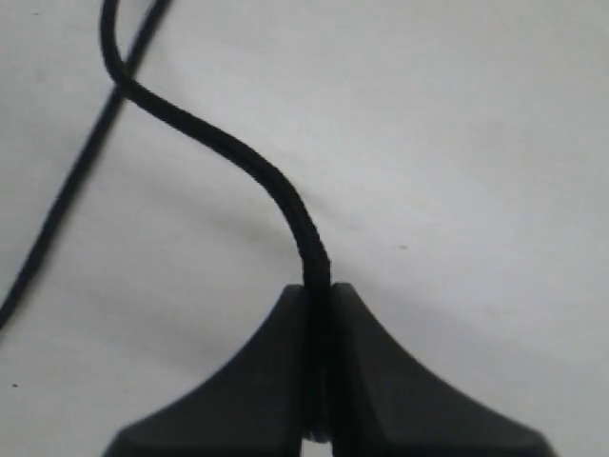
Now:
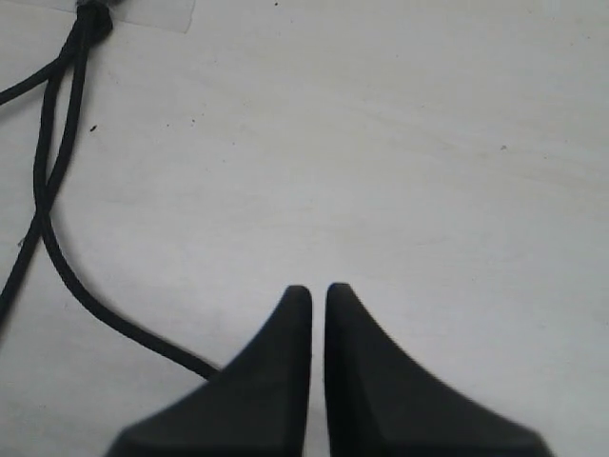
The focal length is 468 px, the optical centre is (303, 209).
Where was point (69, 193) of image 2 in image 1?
[181, 26]
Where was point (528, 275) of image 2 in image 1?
out of view
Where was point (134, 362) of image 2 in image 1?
[238, 227]
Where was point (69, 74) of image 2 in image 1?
out of view
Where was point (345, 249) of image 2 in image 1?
[472, 155]
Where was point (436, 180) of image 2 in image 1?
[591, 96]
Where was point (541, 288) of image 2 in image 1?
out of view
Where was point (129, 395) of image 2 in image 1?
[231, 258]
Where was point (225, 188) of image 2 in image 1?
[355, 57]
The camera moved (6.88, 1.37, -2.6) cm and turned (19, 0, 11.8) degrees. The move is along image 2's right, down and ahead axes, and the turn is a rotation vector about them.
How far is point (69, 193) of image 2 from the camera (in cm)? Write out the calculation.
In image 1: (181, 26)
Lens distortion: small
Without the rotation = (181, 26) rotated by (-19, 0, -11.8) degrees = (171, 215)
Parallax in x = 171 − 69 = 102 px
Pixels from centre = 171 − 303 = -132 px
Depth = (focal length × move right − pixels from centre × move ahead) ÷ parallax = (468 × 6.88 − (-132) × (-2.6)) ÷ 102 = (3219.84 − 343.2) ÷ 102 = 2876.64 ÷ 102 = 28.2 cm
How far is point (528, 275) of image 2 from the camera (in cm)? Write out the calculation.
In image 1: out of view, so can't triangulate
Estimated depth ≈ 28.7 cm
